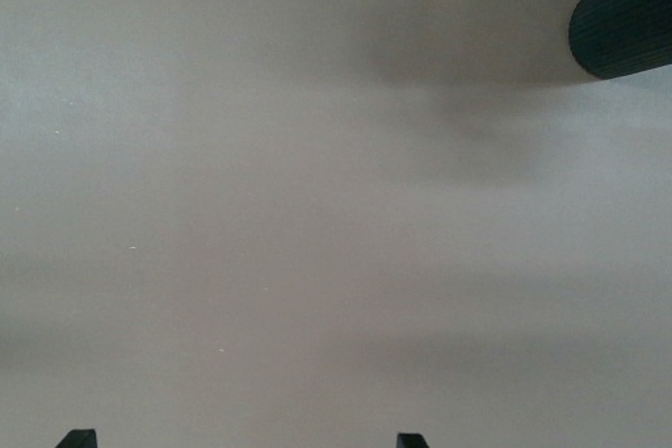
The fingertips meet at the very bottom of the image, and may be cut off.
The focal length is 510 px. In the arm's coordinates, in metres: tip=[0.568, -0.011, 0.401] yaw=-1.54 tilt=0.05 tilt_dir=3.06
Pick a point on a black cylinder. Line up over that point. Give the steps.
Black cylinder: pixel (637, 22)
Spot straight below the gripper: (273, 256)
Gap right in the picture ≈ 0.294 m
Gap up in the picture ≈ 0.203 m
Picture right, in the arm's axes = (cos(yaw), sin(yaw)) = (cos(-1.54), sin(-1.54)) = (0.031, -1.000)
Picture up, in the arm's axes = (-sin(yaw), cos(yaw)) = (1.000, 0.031)
Move = gap right × picture right + gap up × picture up = 0.294 × (0.031, -1.000) + 0.203 × (1.000, 0.031) = (0.212, -0.288) m
Target = tip + move = (0.568, -0.011) + (0.212, -0.288) = (0.780, -0.299) m
Length of the move = √(0.212² + (-0.288)²) = 0.358 m
Lined up before moving (within 0.02 m)? 0.358 ≥ 0.02, so no
